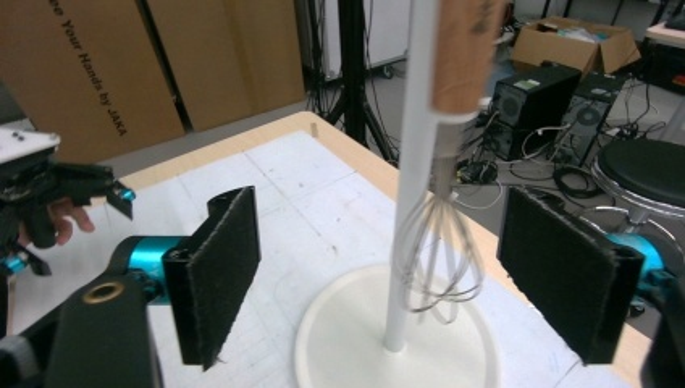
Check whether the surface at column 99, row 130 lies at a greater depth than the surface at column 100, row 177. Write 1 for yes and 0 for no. 1
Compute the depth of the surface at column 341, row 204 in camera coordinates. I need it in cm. 56 cm
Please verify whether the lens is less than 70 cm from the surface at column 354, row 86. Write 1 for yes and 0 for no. 0
